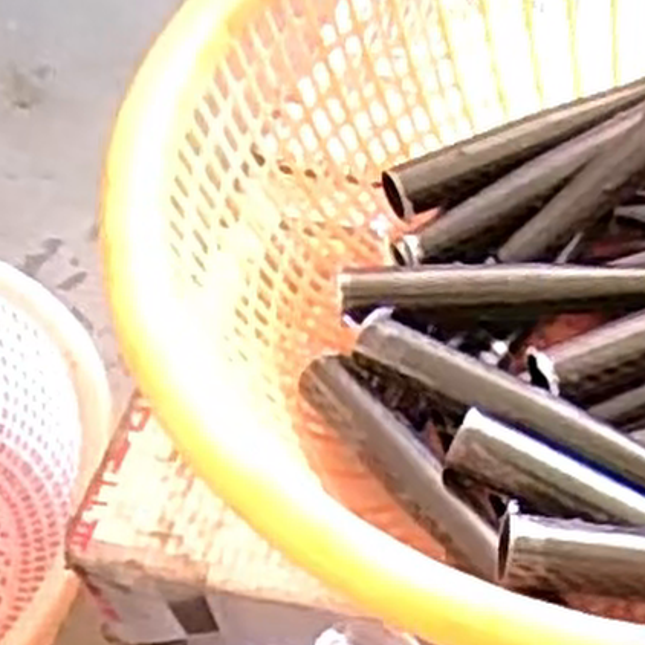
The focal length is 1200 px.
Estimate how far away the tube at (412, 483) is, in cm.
43.7
